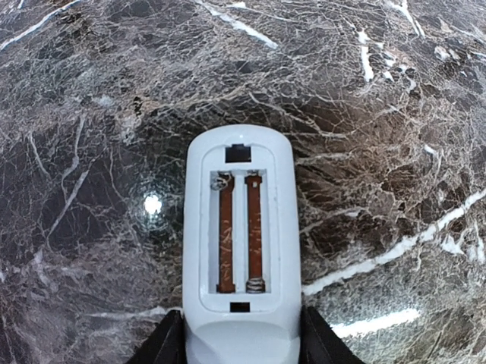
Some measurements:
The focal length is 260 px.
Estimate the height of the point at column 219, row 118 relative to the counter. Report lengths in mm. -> 0
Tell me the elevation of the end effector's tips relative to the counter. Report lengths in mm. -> 16
